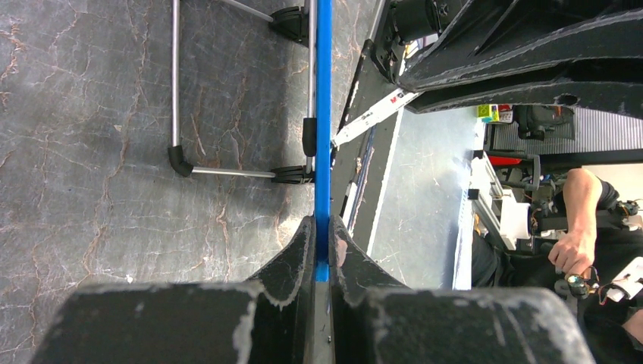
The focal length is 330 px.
### From the viewpoint of this shot, is pixel (217, 246) under 14 cm away?
no

### What depth does the camera see pixel (478, 201) at? Use centimetres.
It's about 83.2 cm away.

### Estimate how far pixel (478, 201) lies from pixel (493, 265) in the physical scene. Use centimetres.
I get 36.0 cm.

### Check whether the distance from the camera to pixel (280, 240) exceeds 60 cm.
no

### am i right that pixel (79, 245) is further from camera than pixel (493, 265)
no

### Estimate depth: pixel (32, 312). Use centimetres.
Roughly 18.9 cm.

### dist pixel (280, 240) to pixel (405, 62)? Use centimetres.
It comes to 38.2 cm.

